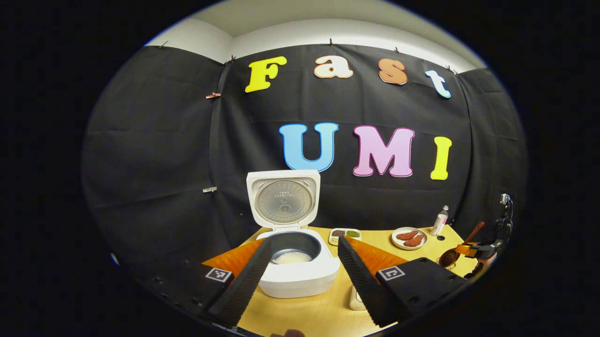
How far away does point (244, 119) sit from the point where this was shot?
Somewhere near 87.2cm.
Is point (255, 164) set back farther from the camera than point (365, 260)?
Yes.
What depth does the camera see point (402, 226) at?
Approximately 73.0cm.
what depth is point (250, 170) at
Maybe 91.1cm.
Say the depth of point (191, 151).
Roughly 75.3cm.
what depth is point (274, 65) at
Close to 76.4cm.
